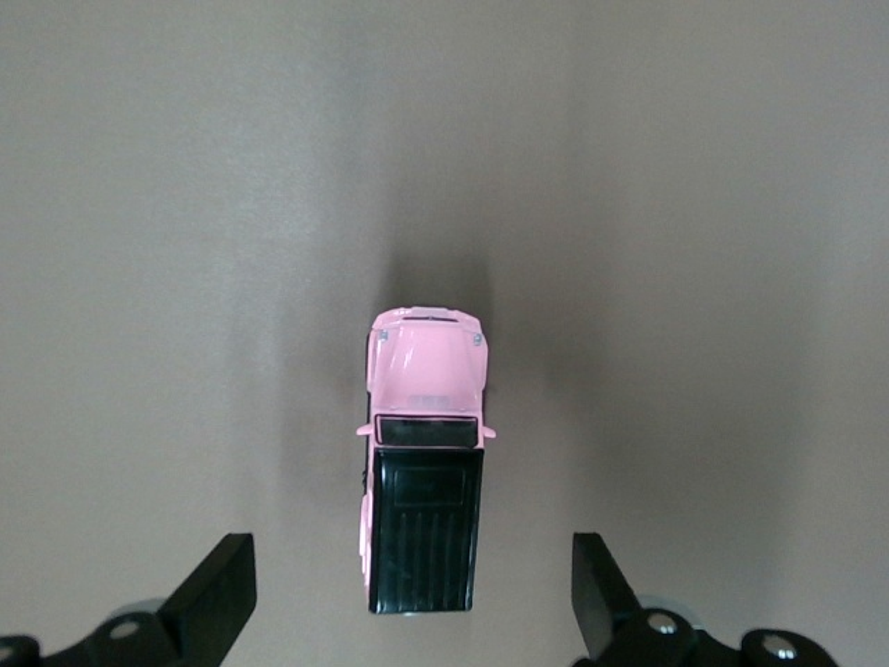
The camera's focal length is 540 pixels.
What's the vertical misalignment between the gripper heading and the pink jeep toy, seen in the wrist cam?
up by 2.1 centimetres
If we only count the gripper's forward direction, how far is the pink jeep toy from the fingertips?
5.2 centimetres
